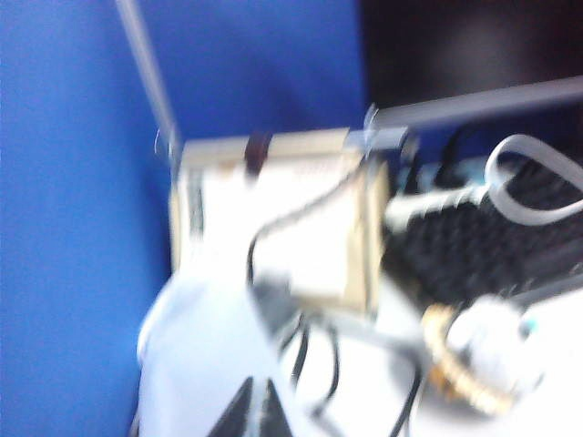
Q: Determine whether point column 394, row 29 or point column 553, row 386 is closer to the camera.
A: point column 553, row 386
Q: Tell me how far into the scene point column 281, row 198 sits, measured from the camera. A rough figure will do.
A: approx. 367 millimetres
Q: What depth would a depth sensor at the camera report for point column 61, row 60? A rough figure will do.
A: approx. 309 millimetres
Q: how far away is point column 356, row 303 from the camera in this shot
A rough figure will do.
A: approx. 359 millimetres
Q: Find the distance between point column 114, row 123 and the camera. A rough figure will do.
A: approx. 380 millimetres
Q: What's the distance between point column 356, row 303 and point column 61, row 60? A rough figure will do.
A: approx. 301 millimetres
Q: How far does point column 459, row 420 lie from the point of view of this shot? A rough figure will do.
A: approx. 266 millimetres
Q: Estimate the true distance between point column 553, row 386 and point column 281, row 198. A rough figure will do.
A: approx. 243 millimetres
